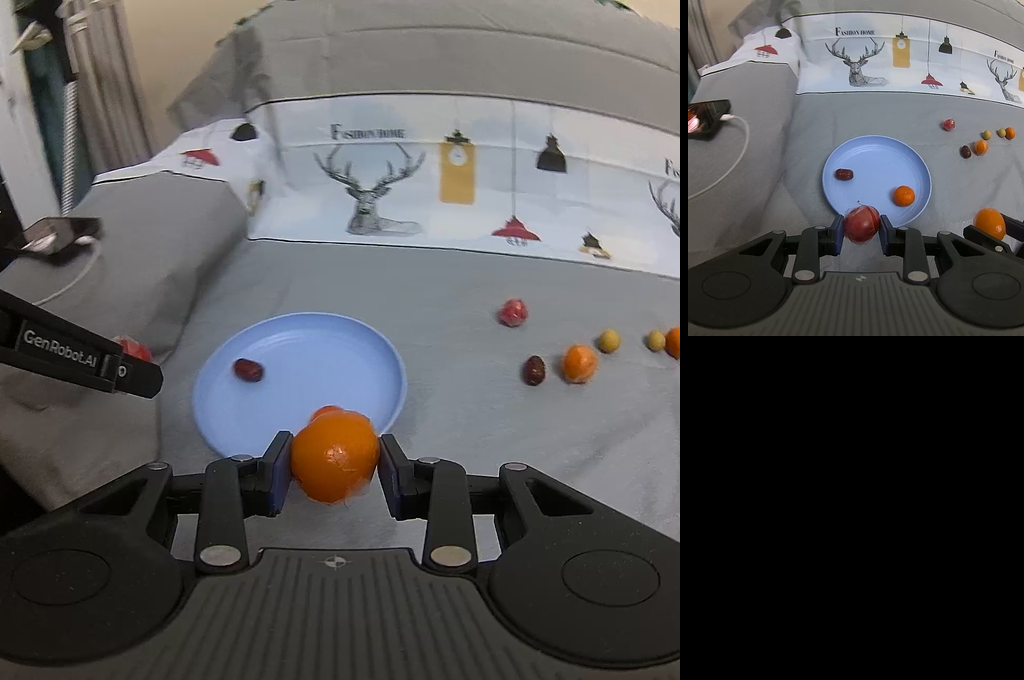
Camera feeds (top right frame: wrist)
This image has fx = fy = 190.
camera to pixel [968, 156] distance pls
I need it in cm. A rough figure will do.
39 centimeters.
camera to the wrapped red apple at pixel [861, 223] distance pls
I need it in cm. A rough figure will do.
13 centimeters.
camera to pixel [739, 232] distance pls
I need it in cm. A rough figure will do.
19 centimeters.
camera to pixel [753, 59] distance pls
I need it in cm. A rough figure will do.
35 centimeters.
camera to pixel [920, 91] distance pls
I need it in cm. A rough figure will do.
53 centimeters.
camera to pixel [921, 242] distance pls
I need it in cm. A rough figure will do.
9 centimeters.
